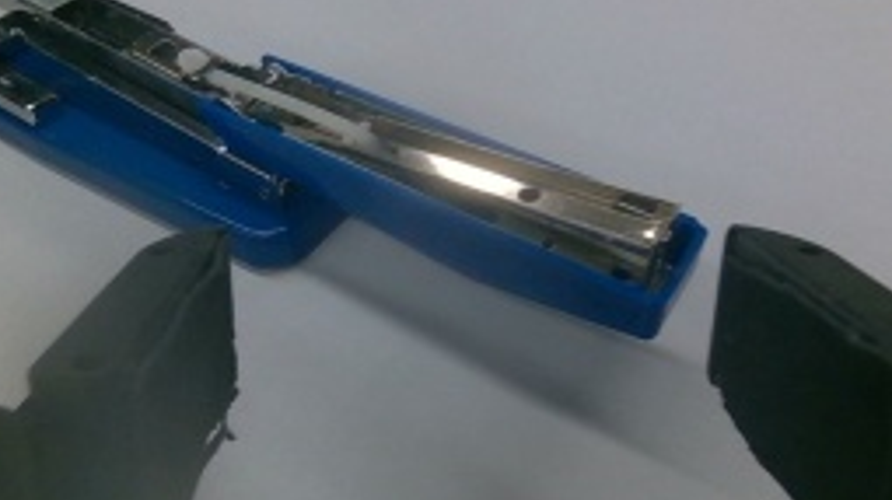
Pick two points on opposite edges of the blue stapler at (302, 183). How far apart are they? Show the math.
Actual span ≈ 4.6 cm
Opposite edges: (269, 268), (342, 86)
Span in the image = sqrt((342 - 269)^2 + (268 - 86)^2) = 196 px
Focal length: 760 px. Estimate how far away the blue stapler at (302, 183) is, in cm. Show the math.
Distance from the camera = focal length * actual span / span in the image = 760 * 4.6 / 196 = 17.8 cm
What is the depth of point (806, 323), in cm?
7.8
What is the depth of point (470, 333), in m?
0.168
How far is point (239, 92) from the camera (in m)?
0.181
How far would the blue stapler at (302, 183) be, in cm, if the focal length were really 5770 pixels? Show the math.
Distance from the camera = focal length * actual span / span in the image = 5770 * 4.6 / 196 = 135.4 cm
